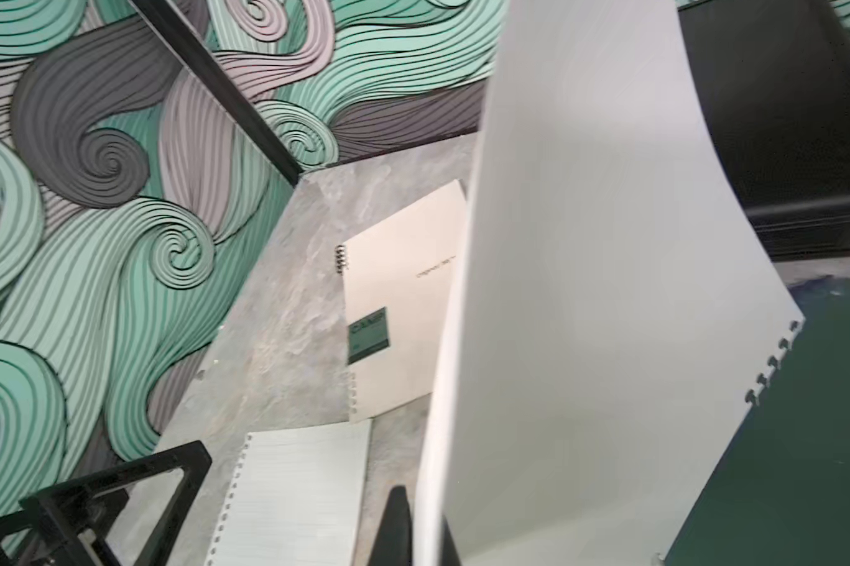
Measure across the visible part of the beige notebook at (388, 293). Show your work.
True size ≈ 27.5 cm
Edge pixels: (364, 418), (406, 206)
Size in pixels = √((406 - 364)² + (418 - 206)²) = 216 px
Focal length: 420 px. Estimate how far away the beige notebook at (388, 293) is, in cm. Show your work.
Distance from the camera = focal length · true size / size in pixels = 420 · 27.5 / 216 = 53.5 cm
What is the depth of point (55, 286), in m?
0.532
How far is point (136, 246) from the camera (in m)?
0.616
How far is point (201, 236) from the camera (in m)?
0.704
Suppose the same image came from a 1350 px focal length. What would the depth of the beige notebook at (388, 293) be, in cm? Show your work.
Distance from the camera = focal length · true size / size in pixels = 1350 · 27.5 / 216 = 171.9 cm
